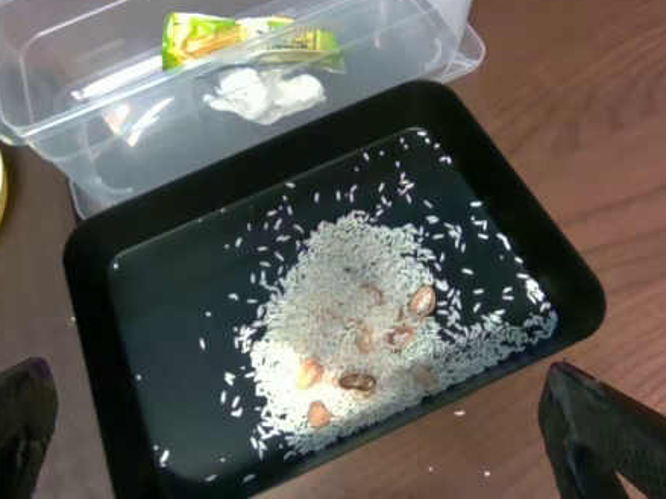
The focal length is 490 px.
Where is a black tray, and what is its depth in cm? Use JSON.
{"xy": [155, 270], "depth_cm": 32.7}
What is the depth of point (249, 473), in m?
0.268
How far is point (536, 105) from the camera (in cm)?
34.9
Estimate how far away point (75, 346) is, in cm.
31.2
